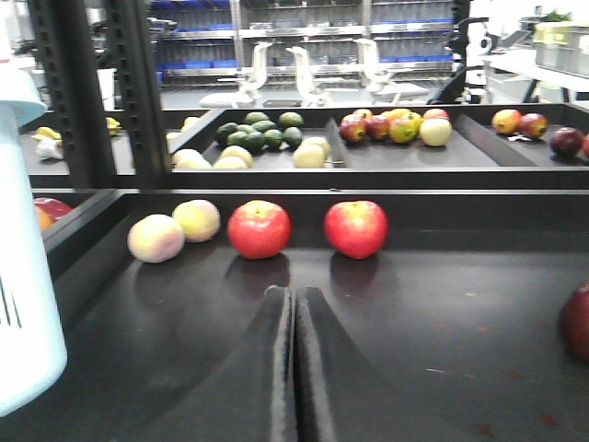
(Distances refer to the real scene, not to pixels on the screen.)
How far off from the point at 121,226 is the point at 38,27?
1.215ft

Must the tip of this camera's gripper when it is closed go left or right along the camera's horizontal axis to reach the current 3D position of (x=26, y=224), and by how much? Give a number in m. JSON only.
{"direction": "left", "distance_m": 0.183}

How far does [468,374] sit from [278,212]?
35.9 centimetres

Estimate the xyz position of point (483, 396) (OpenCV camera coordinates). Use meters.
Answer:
(0.192, 0.189, 0.458)

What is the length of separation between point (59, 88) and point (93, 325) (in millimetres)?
467

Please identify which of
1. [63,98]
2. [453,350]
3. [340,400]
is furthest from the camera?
[63,98]

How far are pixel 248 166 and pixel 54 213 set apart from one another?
444 millimetres

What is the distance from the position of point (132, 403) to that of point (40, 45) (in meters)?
0.641

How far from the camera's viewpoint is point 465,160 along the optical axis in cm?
120.6

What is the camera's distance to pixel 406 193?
806mm

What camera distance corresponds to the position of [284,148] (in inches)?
53.74

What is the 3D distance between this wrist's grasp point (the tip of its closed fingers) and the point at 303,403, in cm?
3.0

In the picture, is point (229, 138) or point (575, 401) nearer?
point (575, 401)

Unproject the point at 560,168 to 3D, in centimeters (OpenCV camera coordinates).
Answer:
(51.9, -7.4, 88.3)

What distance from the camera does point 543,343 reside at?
529 mm

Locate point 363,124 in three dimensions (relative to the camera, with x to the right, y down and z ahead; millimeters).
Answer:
(217, -249, 1377)

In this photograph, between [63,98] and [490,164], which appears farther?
[490,164]

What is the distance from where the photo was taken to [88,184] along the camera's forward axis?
903 mm

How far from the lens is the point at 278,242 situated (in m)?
0.722

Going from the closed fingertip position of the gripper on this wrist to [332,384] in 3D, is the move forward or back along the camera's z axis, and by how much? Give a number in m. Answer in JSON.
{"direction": "back", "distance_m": 0.047}

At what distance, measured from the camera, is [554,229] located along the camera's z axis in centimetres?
80.3

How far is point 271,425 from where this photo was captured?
0.199 ft

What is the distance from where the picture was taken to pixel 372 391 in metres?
0.071

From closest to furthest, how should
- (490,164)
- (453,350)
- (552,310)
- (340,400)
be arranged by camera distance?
(340,400), (453,350), (552,310), (490,164)

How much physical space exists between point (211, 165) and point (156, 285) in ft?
1.917

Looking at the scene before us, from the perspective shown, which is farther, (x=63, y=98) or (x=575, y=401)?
(x=63, y=98)

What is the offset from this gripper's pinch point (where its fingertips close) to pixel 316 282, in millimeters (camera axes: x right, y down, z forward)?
(36, 81, 554)
